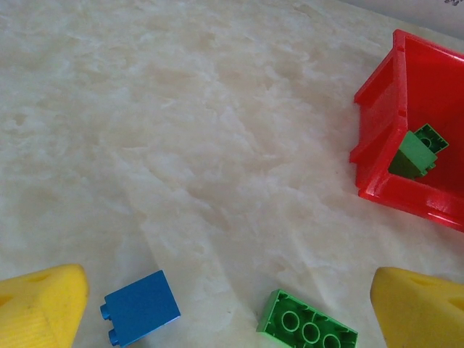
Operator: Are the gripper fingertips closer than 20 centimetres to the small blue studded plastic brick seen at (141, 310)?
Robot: yes
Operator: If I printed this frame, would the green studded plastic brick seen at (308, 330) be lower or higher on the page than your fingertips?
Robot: lower
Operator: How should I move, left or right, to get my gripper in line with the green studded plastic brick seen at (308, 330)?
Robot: right
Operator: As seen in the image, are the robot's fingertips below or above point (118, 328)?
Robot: above
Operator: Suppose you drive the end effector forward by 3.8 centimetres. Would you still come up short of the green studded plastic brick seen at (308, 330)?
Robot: yes
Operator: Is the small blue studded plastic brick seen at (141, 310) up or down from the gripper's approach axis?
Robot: down
